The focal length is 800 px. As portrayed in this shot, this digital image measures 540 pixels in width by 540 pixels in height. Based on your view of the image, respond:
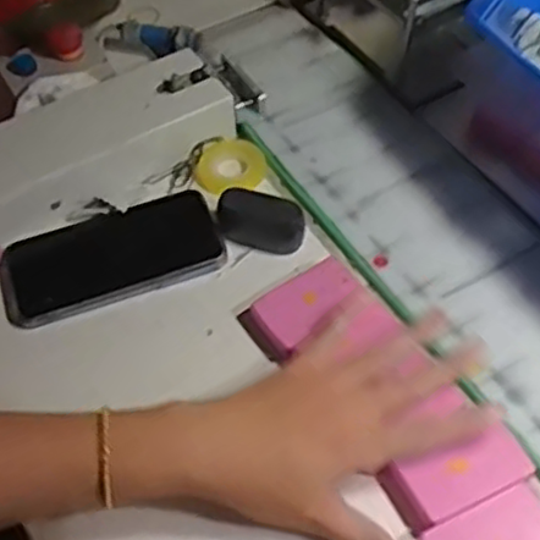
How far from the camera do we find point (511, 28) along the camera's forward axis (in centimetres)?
47.8

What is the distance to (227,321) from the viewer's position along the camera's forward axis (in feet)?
1.74

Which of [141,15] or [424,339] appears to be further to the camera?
[141,15]

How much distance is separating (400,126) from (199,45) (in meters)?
0.18

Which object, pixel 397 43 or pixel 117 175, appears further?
pixel 397 43

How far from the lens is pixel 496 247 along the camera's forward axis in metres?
0.56

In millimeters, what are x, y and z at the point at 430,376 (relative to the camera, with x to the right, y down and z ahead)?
(92, 61, 468)

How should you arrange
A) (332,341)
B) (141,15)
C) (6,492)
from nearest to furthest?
(6,492) < (332,341) < (141,15)

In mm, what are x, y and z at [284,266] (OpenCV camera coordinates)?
(10, -2, 554)

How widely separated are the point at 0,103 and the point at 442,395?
46.6cm

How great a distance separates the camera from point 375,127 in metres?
0.63

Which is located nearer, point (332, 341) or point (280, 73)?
point (332, 341)

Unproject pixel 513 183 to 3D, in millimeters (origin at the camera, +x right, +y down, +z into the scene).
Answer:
(179, -63, 595)

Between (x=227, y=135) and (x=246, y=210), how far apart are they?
9.3 centimetres

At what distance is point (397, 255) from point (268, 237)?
8.9 centimetres

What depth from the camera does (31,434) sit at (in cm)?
41.5

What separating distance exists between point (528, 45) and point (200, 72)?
0.26 meters

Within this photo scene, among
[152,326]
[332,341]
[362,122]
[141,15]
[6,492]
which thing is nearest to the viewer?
[6,492]

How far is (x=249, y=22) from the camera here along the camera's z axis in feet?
2.39

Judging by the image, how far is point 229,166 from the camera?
1.988ft

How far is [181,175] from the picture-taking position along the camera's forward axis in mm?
611

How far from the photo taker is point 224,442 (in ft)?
1.40

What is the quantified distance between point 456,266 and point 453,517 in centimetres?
17.4
